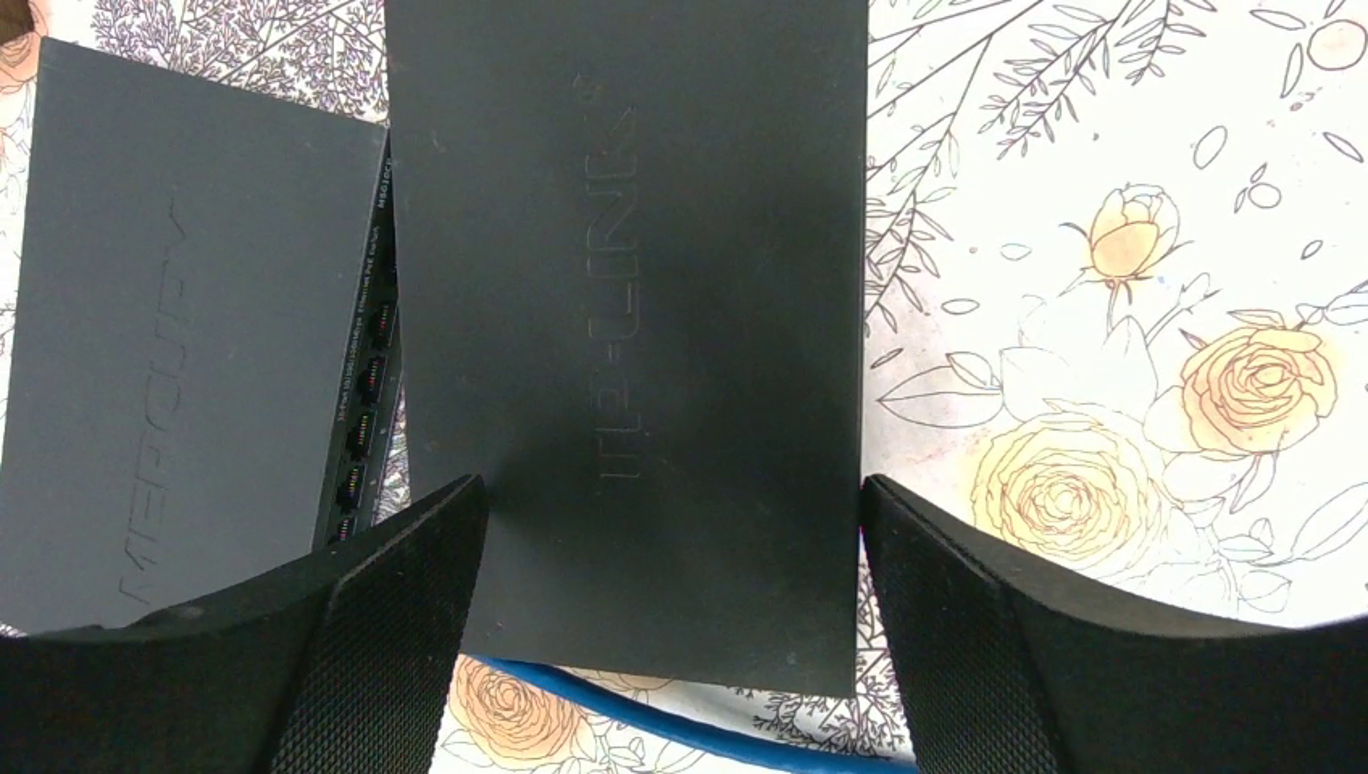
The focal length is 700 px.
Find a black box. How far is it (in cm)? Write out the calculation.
Pixel: (629, 133)
Edge pixels: (407, 347), (860, 347)
Apparent span = 860 - 407 = 453 px
True span: about 9.6 cm
Distance from the camera = focal length * true span / apparent span = 700 * 9.6 / 453 = 14.8 cm
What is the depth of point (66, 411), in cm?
17.8
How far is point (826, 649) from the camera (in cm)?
14.0
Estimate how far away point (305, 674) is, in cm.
7.8
